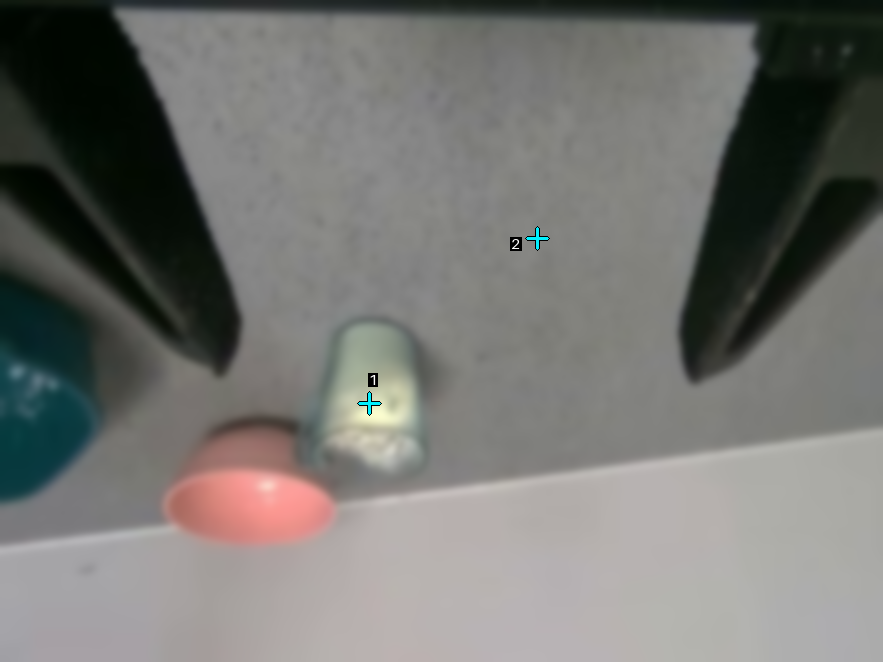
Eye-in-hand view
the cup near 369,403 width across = 7.7 cm
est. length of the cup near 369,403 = 12.9 cm
